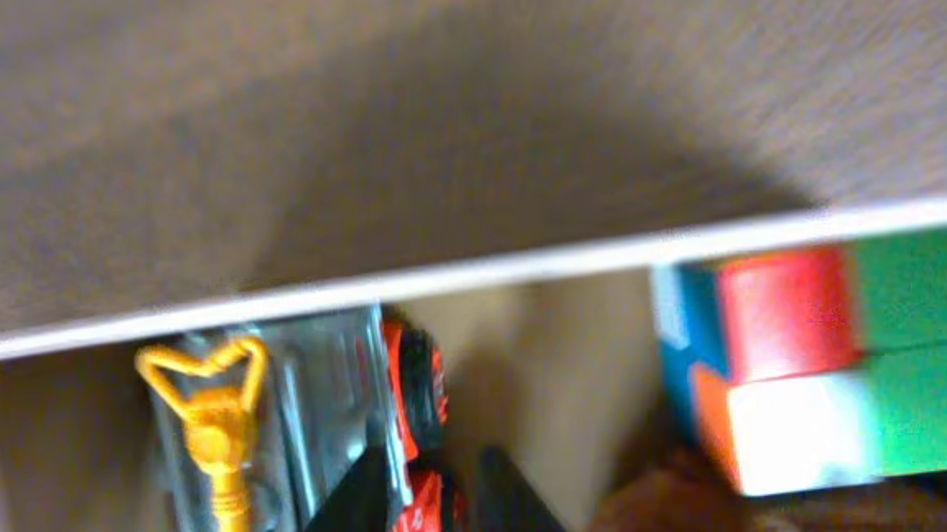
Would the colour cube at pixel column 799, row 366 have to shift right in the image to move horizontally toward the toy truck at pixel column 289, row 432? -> No.
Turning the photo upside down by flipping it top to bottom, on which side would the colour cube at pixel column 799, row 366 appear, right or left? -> Right.
